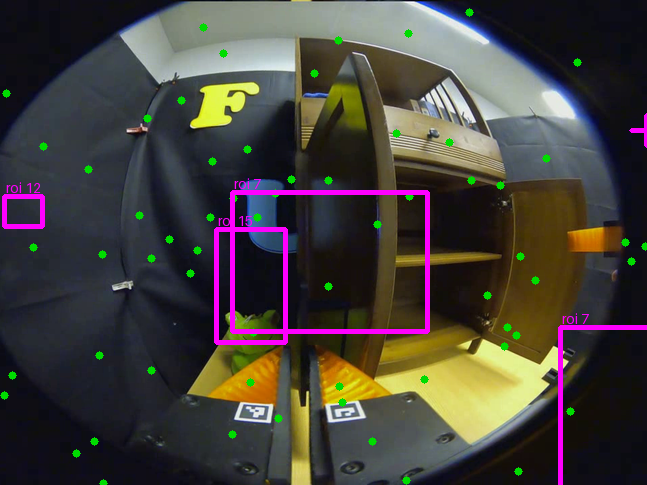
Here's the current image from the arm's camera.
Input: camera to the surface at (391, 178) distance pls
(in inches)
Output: 4.3 inches.
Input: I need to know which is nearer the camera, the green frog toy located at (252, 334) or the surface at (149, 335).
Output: The green frog toy located at (252, 334).
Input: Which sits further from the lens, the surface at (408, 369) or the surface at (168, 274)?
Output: The surface at (168, 274).
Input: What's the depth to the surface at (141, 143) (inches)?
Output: 21.4 inches.
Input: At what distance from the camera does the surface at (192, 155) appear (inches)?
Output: 26.1 inches.
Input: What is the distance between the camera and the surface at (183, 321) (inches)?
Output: 28.2 inches.
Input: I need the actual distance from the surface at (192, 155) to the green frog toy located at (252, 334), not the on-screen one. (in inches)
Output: 29.7 inches.
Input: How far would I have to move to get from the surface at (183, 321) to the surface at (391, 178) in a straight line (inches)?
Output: 38.1 inches.
